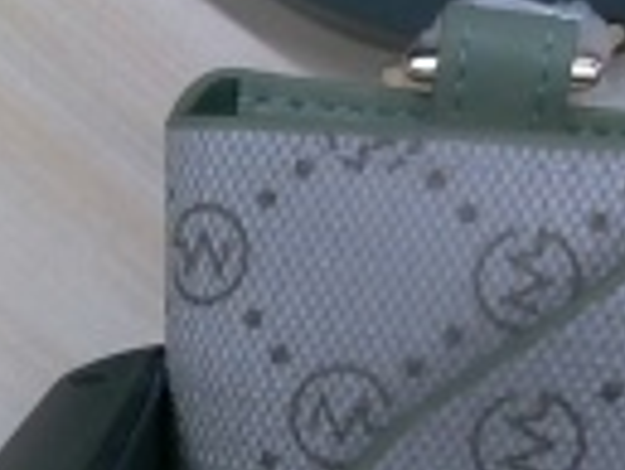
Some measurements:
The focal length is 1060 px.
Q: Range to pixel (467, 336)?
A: 7.9 centimetres
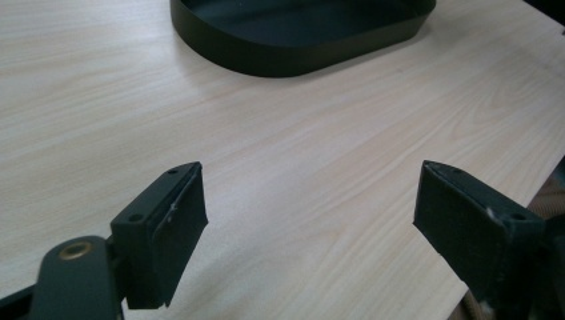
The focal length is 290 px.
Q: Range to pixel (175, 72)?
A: 20.6 centimetres
